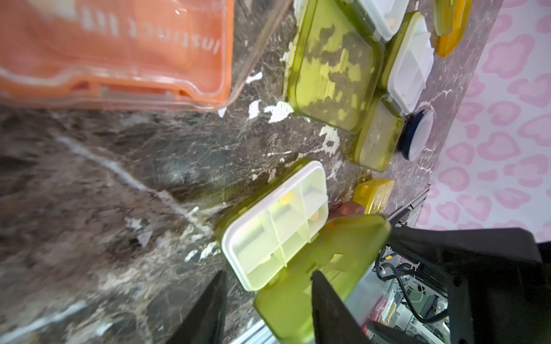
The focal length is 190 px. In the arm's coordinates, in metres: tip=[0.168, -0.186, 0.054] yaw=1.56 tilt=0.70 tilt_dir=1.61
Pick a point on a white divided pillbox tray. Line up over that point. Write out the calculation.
White divided pillbox tray: pixel (267, 235)
Going straight down, the gripper lands at: (238, 244)
Gap right in the picture: about 0.021 m
Gap up in the picture: about -0.005 m (measured parallel to the ground, though from here the point appears above the landing spot)
Picture right, in the arm's axes = (cos(yaw), sin(yaw)) = (cos(1.56), sin(1.56)) = (0.011, 1.000)
Picture up, in the arm's axes = (-sin(yaw), cos(yaw)) = (-1.000, 0.011)
Move = gap right * picture right + gap up * picture up = 0.021 * (0.011, 1.000) + (-0.005) * (-1.000, 0.011) = (0.005, 0.021) m
Target = tip + move = (0.168, -0.186) + (0.005, 0.021) = (0.173, -0.165) m
Length of the move = sqrt(0.005^2 + 0.021^2) = 0.022 m
Already lined up (within 0.02 m)? 0.022 >= 0.02, so no
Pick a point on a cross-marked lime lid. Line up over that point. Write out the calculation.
Cross-marked lime lid: pixel (337, 61)
Going straight down, the gripper lands at: (238, 244)
Gap right in the picture: about 0.102 m
Gap up in the picture: about 0.094 m
Picture right, in the arm's axes = (cos(yaw), sin(yaw)) = (cos(1.56), sin(1.56)) = (0.011, 1.000)
Picture up, in the arm's axes = (-sin(yaw), cos(yaw)) = (-1.000, 0.011)
Move = gap right * picture right + gap up * picture up = 0.102 * (0.011, 1.000) + 0.094 * (-1.000, 0.011) = (-0.093, 0.103) m
Target = tip + move = (0.168, -0.186) + (-0.093, 0.103) = (0.075, -0.083) m
Length of the move = sqrt((-0.093)^2 + 0.103^2) = 0.139 m
Already lined up (within 0.02 m)? 0.139 >= 0.02, so no
